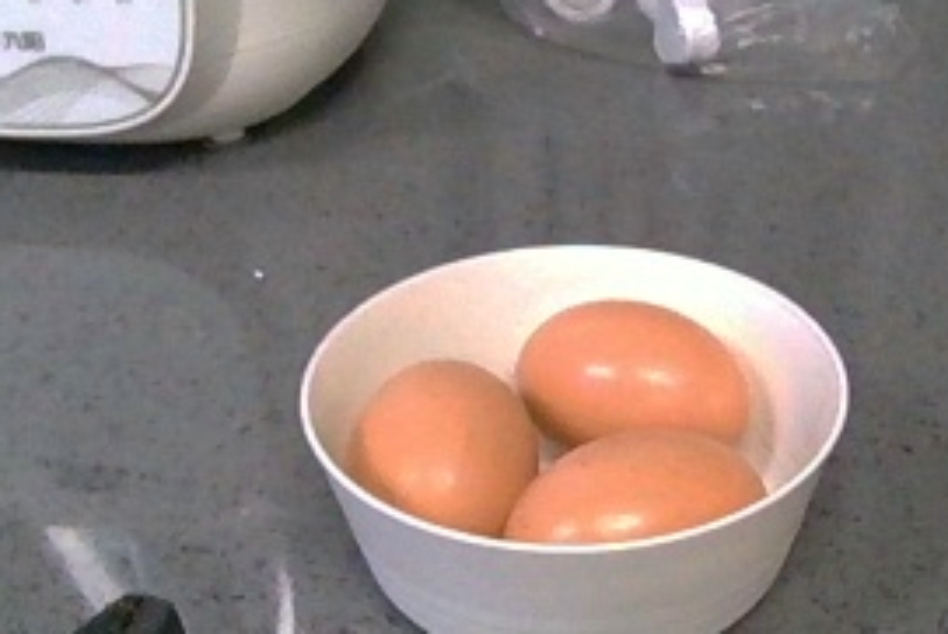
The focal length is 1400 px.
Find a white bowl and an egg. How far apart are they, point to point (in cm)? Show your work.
White bowl: at (512, 604), depth ≈ 26.9 cm
Egg: at (442, 446), depth ≈ 29.2 cm
Gap across the image ≈ 3.3 cm
Depth gap = 29.2 - 26.9 = 2.3 cm
Distance = √(gap across the image² + depth gap²) = √(3.3² + 2.3²) = 4.0 cm
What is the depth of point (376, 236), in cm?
46.3
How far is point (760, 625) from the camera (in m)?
0.302
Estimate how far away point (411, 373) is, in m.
0.313
